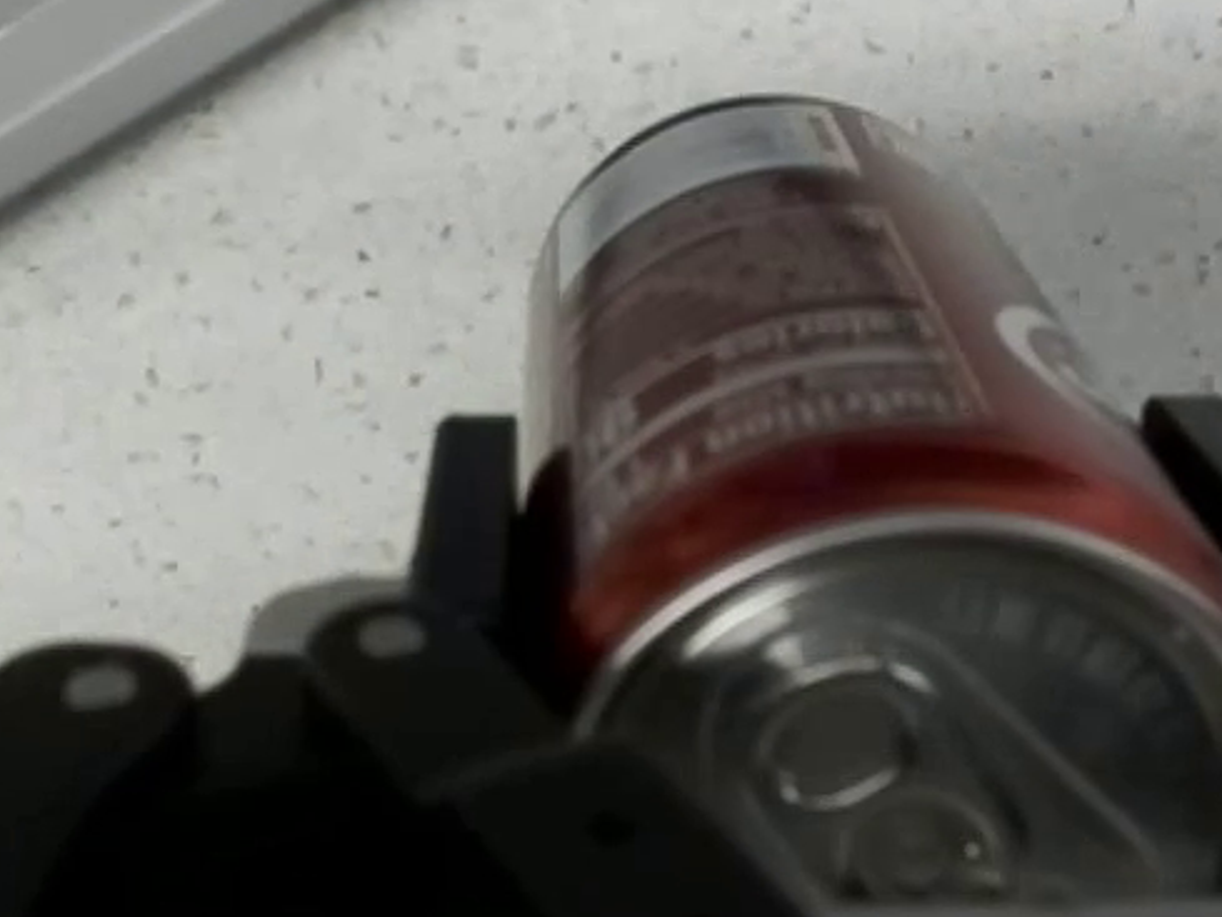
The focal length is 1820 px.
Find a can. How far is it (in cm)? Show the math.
Position in the image: (908, 598)
Endpoints: (569, 555), (1164, 476)
Size in the image = sqrt((1164 - 569)**2 + (555 - 476)**2) = 600 px
Physical size ~ 4.4 cm
Depth = focal length * physical size / size in the image = 1820 * 4.4 / 600 = 13.3 cm
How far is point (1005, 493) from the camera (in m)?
0.127
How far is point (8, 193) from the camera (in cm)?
29.2
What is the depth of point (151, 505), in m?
0.338
